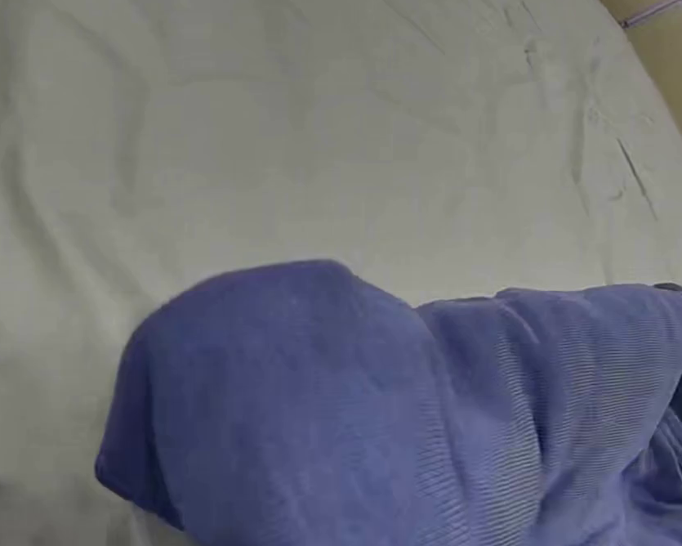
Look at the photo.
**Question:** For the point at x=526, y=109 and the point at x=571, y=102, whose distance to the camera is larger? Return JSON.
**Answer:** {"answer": "point at x=571, y=102"}

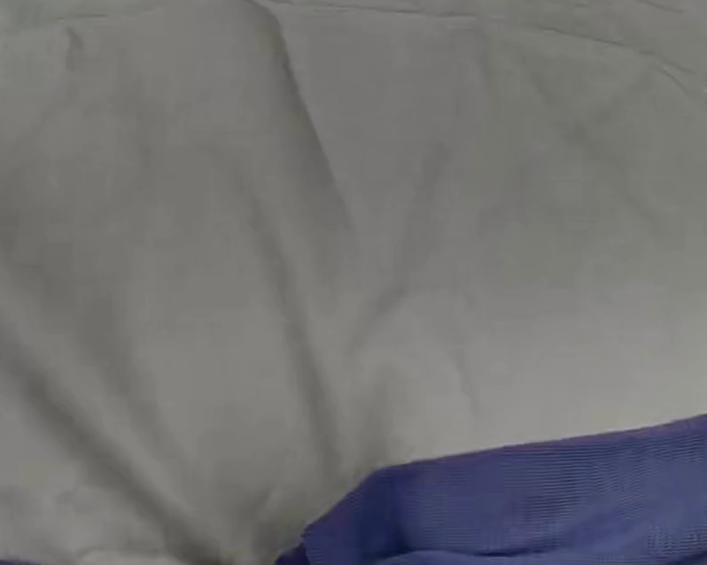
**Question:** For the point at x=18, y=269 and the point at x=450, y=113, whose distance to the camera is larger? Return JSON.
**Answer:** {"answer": "point at x=450, y=113"}

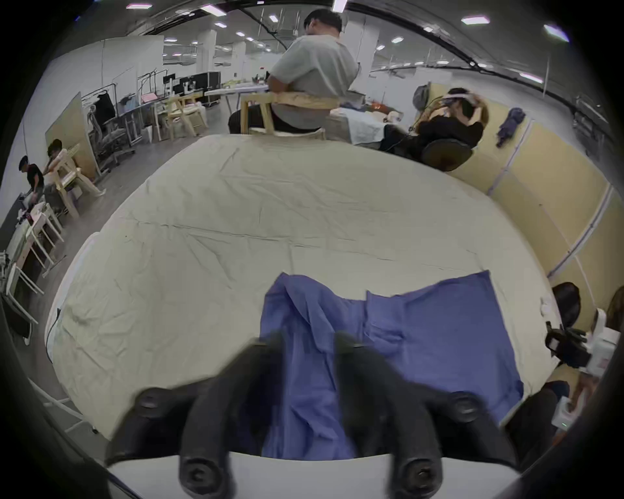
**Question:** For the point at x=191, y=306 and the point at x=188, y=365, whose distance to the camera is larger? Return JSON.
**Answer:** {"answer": "point at x=191, y=306"}

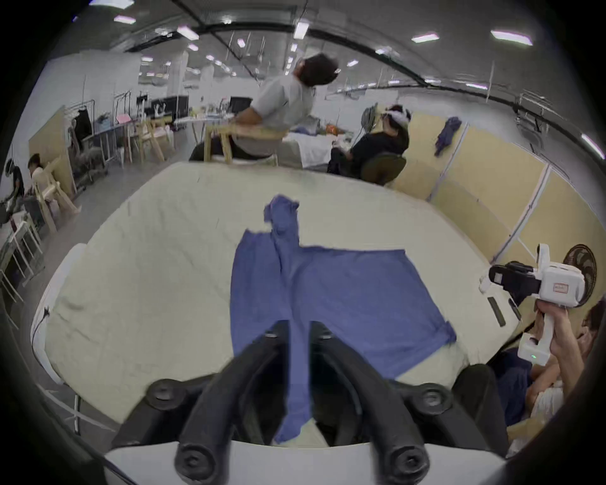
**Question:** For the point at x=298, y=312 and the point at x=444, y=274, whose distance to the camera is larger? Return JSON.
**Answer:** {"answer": "point at x=444, y=274"}

